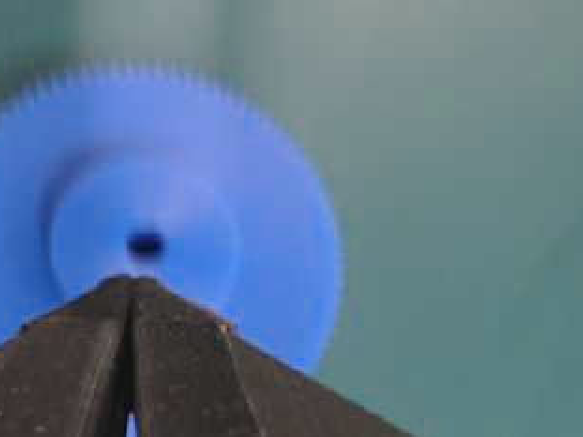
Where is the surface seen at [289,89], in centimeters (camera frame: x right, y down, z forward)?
(-0.1, -4.3, 39.7)

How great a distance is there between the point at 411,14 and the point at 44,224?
153 millimetres

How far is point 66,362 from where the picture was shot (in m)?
0.121

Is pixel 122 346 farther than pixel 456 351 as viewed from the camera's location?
No

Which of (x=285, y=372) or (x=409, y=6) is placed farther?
(x=409, y=6)

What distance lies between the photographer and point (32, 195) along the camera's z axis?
0.349 meters

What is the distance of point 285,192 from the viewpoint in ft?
1.182

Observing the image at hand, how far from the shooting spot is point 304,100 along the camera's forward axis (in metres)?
0.397

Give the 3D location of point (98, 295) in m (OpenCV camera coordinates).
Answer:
(-0.025, 0.010, 0.153)

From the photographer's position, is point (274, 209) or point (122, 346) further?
point (274, 209)

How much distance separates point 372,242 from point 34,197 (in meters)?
0.108

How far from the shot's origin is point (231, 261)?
0.354 m

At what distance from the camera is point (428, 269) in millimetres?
386

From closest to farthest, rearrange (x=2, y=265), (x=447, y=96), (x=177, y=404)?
(x=177, y=404), (x=2, y=265), (x=447, y=96)

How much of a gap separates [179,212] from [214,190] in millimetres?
13

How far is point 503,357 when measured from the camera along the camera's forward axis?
380 millimetres

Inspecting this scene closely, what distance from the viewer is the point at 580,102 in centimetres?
42.6

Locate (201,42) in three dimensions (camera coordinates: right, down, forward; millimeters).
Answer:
(-30, -58, 394)

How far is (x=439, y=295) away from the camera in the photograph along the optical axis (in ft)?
1.258

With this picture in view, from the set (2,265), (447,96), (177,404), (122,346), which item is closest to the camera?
(177,404)

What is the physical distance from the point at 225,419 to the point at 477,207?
302mm

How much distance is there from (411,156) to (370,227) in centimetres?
3.1
